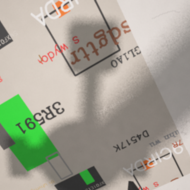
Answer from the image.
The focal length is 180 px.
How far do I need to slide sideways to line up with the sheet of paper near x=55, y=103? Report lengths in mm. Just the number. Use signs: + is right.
-9
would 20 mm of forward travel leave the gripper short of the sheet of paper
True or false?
true
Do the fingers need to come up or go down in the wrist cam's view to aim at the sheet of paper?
up
